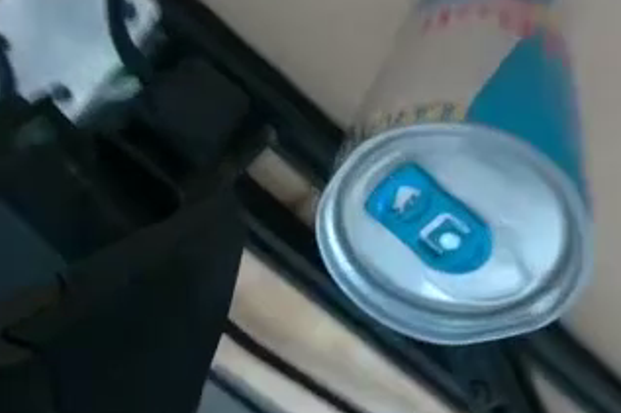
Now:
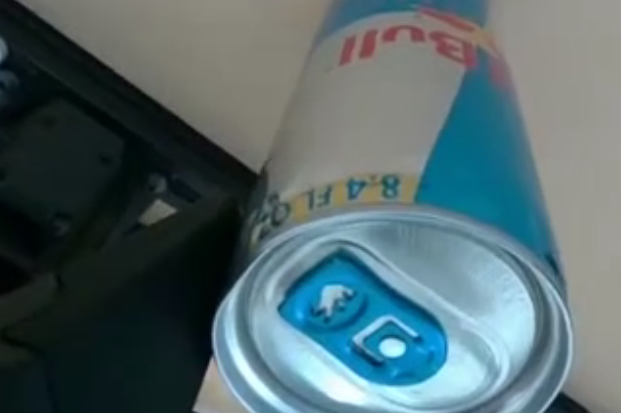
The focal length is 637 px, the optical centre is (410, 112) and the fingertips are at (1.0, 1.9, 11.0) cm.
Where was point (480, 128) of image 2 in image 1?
[528, 81]
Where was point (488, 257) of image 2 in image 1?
[525, 174]
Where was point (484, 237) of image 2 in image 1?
[521, 154]
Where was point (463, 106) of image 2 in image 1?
[513, 63]
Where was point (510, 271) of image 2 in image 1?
[543, 186]
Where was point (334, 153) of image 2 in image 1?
[409, 88]
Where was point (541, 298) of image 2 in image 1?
[567, 211]
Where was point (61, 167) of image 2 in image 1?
[198, 113]
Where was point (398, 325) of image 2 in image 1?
[454, 222]
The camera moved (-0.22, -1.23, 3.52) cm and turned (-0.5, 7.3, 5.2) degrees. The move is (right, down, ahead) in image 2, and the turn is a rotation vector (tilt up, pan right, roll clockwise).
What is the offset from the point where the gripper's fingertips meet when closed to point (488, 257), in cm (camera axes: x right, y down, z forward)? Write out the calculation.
In image 1: (525, 174)
Lens distortion: small
With the camera's turn undone = (525, 174) rotated by (0.5, -7.3, -5.2) degrees = (447, 161)
Parallax in y = 161 - 257 = -96 px
Pixels from centre = 161 - 112 = 49 px
Depth = (focal length * move down - pixels from centre * move ahead) / parallax = (637 * (-1.23) - 49 * 3.52) / (-96) = (-783.51 - 172.48) / (-96) = -955.99 / (-96) = 10.0 cm
Right of the camera = (x - centre x) * depth / focal length = (488 - 410) * 10.0 / 637 = 1.2 cm
Down from the camera = (y - centre y) * depth / focal length = (257 - 112) * 10.0 / 637 = 2.3 cm
Offset = (right, down, depth) - fingertips = (1.2, 2.3, 10.0) - (1.0, 1.9, 11.0) = (0.2, 0.4, -1.0) cm
Between the fingers? yes
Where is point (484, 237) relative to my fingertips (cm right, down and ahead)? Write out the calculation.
In image 1: (521, 154)
Lens distortion: small
With the camera's turn undone = (521, 154) rotated by (0.5, -7.3, -5.2) degrees = (442, 141)
Parallax in y = 141 - 237 = -96 px
Pixels from centre = 141 - 112 = 29 px
Depth = (focal length * move down - pixels from centre * move ahead) / parallax = (637 * (-1.23) - 29 * 3.52) / (-96) = (-783.51 - 102.08) / (-96) = -885.59 / (-96) = 9.2 cm
Right of the camera = (x - centre x) * depth / focal length = (484 - 410) * 9.2 / 637 = 1.1 cm
Down from the camera = (y - centre y) * depth / focal length = (237 - 112) * 9.2 / 637 = 1.8 cm
Offset = (right, down, depth) - fingertips = (1.1, 1.8, 9.2) - (1.0, 1.9, 11.0) = (0.1, -0.1, -1.8) cm
Between the fingers? yes
